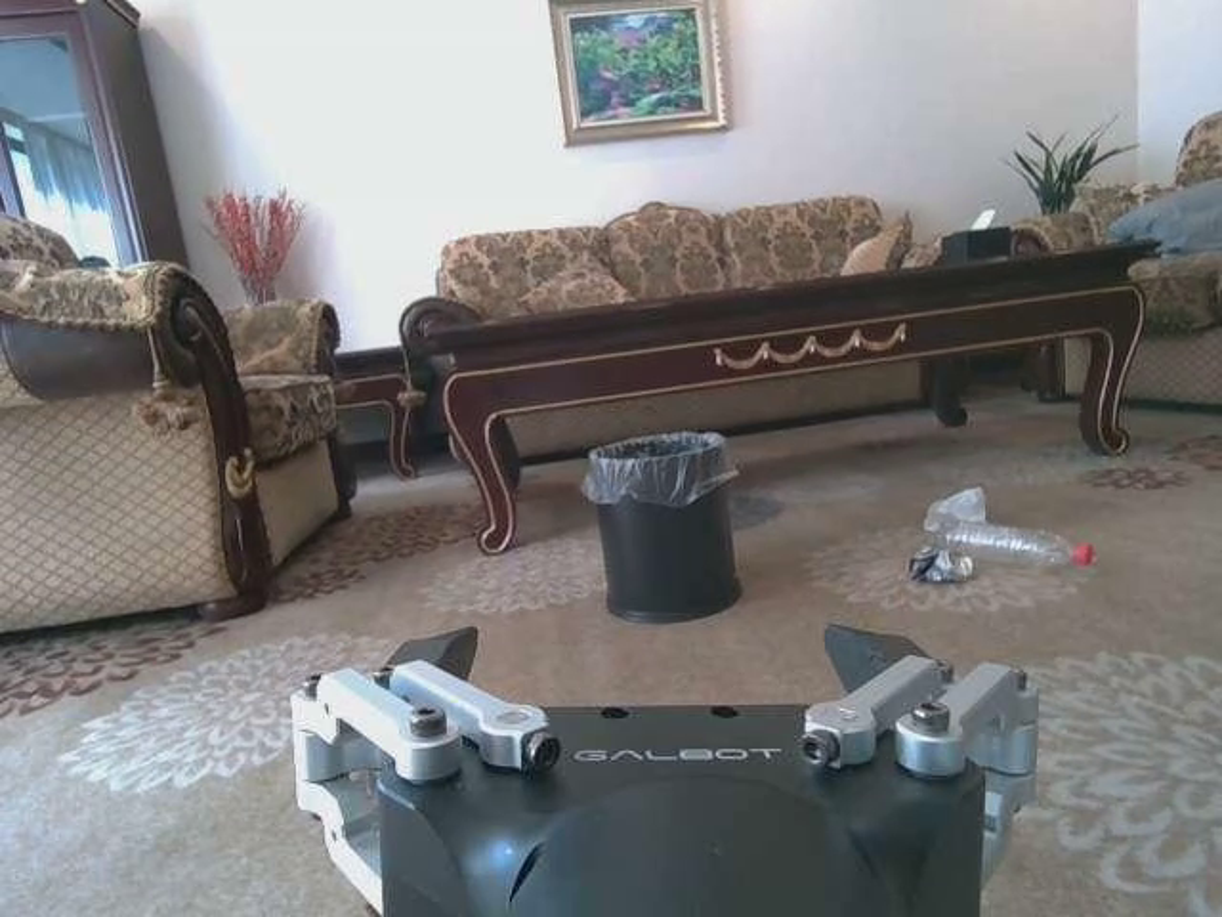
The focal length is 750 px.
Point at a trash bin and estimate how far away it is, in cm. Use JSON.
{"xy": [655, 488], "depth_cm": 112.2}
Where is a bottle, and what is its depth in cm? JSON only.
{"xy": [978, 539], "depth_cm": 124.0}
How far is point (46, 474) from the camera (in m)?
1.338
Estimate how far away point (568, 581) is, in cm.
142.3
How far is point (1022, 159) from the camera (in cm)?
362.8
